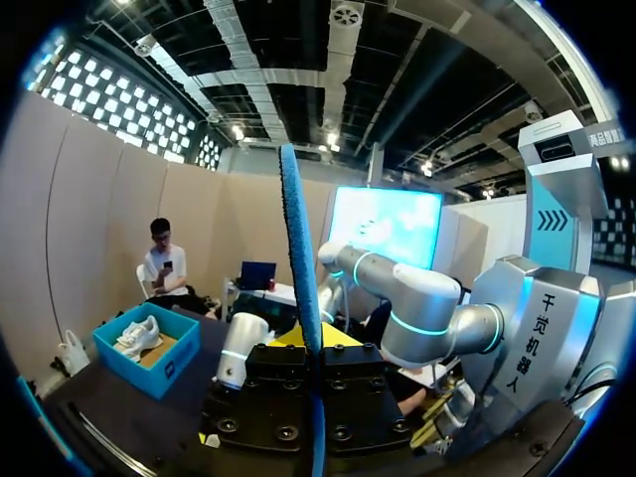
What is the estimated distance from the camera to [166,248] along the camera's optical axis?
4.996 feet

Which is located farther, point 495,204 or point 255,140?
point 255,140

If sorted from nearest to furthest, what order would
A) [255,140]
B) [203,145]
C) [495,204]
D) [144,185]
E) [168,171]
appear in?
[144,185] < [168,171] < [495,204] < [203,145] < [255,140]

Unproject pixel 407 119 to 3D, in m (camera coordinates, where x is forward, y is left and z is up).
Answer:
(4.036, -2.179, 2.937)

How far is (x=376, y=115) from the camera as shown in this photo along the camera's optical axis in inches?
177.03

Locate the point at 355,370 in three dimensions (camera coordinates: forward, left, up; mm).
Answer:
(74, -16, -52)

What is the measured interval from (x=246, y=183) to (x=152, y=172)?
1232 mm

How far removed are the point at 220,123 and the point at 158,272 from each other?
241.61 inches

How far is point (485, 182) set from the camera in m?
5.145

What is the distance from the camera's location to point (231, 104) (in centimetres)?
473.0

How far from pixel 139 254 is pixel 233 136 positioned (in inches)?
242.96

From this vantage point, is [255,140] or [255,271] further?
[255,140]

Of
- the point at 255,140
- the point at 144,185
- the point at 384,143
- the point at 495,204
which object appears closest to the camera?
the point at 144,185

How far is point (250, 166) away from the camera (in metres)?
6.706

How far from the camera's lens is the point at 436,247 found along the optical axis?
205.6 cm

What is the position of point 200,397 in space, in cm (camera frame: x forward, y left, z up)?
(47.0, 38.0, -50.3)

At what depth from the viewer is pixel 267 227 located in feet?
8.058

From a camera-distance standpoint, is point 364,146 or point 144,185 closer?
point 144,185

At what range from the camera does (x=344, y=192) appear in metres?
2.048

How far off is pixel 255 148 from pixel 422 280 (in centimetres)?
761.4

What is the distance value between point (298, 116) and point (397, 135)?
2.860 m

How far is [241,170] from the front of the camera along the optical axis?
6.732 meters

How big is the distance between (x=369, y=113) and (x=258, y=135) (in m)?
3.847
